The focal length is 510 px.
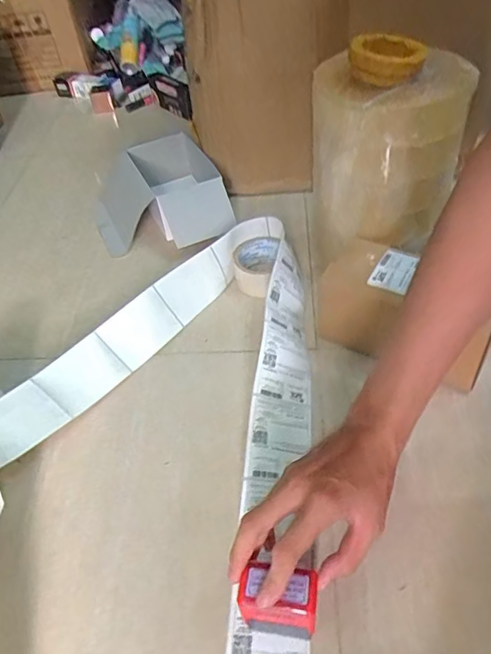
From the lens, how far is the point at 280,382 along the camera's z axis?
64.2 centimetres

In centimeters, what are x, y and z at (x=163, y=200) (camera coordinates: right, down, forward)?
(-13.4, -20.6, 83.4)

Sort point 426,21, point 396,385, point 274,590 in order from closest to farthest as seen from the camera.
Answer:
point 274,590
point 396,385
point 426,21

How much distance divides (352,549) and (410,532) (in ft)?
0.383

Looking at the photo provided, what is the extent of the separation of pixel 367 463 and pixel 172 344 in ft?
1.211

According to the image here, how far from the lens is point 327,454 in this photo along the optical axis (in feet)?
1.460

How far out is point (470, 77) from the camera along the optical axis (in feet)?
1.884

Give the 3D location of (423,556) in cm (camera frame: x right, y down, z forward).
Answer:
(17.5, 22.6, 50.5)

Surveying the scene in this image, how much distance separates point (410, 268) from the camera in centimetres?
63.1

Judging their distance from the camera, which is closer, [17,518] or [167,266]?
[17,518]

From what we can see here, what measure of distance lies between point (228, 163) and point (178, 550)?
65.3 cm

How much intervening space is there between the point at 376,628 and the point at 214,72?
29.93 inches

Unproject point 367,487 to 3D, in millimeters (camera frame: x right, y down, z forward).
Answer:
(102, 134, 429)

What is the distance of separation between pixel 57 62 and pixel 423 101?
122.6 centimetres

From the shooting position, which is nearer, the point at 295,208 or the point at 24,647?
the point at 24,647

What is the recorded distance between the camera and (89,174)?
43.58 inches

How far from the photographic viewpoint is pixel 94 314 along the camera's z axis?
781 millimetres

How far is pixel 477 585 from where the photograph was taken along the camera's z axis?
48.7 centimetres

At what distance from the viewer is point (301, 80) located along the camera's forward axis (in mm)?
835

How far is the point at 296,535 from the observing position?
15.67 inches

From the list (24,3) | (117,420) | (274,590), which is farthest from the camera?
(24,3)

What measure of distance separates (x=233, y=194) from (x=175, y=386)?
1.438 ft

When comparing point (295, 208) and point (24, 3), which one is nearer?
point (295, 208)
